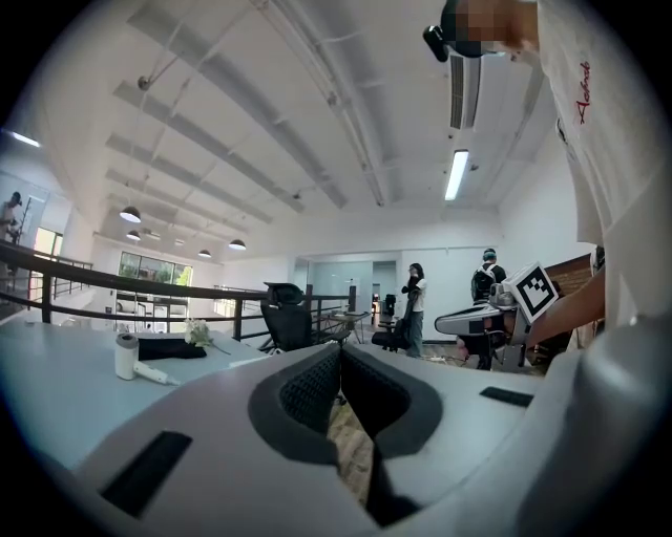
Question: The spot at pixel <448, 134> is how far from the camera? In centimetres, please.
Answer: about 180.0 cm

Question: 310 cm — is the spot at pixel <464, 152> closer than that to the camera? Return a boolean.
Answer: true

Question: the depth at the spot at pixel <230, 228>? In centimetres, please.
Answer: about 557.0 cm

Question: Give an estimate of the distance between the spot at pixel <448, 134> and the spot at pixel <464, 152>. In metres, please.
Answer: about 0.663 m

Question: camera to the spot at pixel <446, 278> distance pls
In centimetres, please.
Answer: about 321.3 cm

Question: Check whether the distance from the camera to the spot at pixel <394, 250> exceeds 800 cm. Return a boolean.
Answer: false

